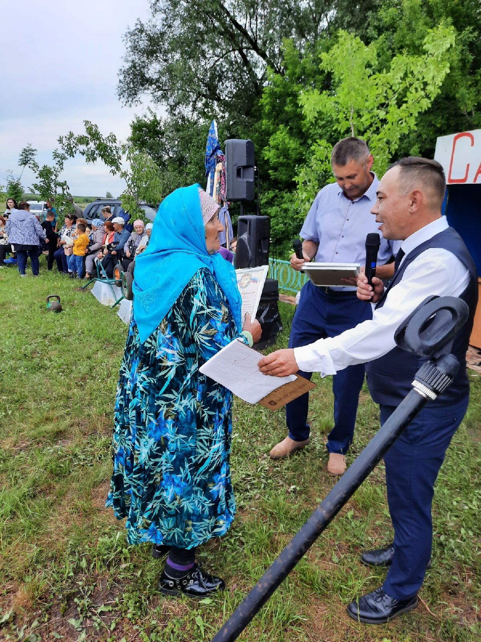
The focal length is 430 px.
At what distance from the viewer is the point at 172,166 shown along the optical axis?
17703 millimetres

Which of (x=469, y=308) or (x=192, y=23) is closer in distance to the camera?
(x=469, y=308)

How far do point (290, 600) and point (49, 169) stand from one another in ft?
45.2

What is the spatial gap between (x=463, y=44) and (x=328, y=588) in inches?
489

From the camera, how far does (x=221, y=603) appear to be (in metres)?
2.09

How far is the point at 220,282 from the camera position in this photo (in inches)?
73.9

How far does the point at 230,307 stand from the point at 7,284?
992cm

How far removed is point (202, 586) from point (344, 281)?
1.85 meters

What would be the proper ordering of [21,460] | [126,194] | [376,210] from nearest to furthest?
[376,210], [21,460], [126,194]

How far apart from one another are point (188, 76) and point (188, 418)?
16877 millimetres

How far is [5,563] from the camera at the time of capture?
7.64ft

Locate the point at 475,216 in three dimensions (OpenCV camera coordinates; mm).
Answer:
(3900, -1732, 7070)

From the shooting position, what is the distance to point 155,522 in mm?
1998

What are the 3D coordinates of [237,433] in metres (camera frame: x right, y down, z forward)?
(-0.03, 0.96, 3.67)

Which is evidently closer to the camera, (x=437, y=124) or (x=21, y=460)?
(x=21, y=460)

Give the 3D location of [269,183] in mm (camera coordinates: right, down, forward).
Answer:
(1176, -5556, 17250)

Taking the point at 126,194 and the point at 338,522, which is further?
the point at 126,194

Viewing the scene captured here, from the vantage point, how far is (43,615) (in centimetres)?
207

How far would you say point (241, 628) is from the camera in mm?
1028

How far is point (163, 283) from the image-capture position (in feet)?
5.70

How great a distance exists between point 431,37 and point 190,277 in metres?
6.91

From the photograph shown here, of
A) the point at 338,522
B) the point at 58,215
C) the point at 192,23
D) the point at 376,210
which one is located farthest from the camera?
the point at 192,23

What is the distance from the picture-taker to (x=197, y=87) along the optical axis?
53.1ft
